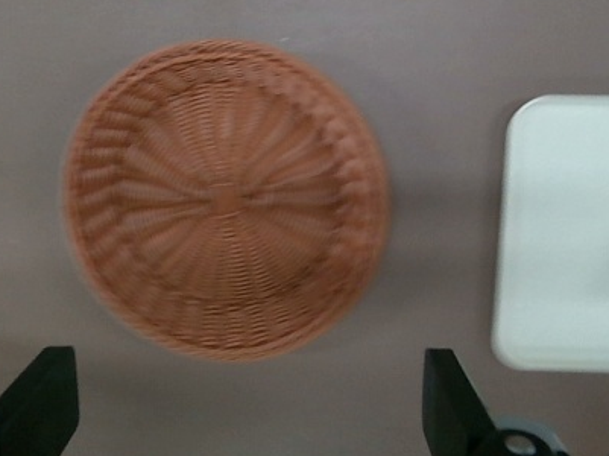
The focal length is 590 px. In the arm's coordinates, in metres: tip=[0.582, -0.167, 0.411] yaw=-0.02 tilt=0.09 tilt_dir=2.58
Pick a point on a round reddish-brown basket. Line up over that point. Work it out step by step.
Round reddish-brown basket: pixel (222, 196)
Going straight down, the gripper lands at: (314, 171)
Offset right in the picture ~ -0.088 m
Offset up in the picture ~ -0.024 m
Picture right, in the arm's axes = (cos(yaw), sin(yaw)) = (cos(-0.02), sin(-0.02)) = (1.000, -0.020)
Picture up, in the arm's axes = (-sin(yaw), cos(yaw)) = (0.020, 1.000)
Move = offset right * picture right + offset up * picture up = -0.088 * (1.000, -0.020) + (-0.024) * (0.020, 1.000) = (-0.088, -0.022) m
Goal = tip + move = (0.582, -0.167) + (-0.088, -0.022) = (0.494, -0.189) m
Distance to move = sqrt((-0.088)**2 + (-0.022)**2) = 0.091 m
Already lined up (within 0.02 m)? 0.091 >= 0.02, so no
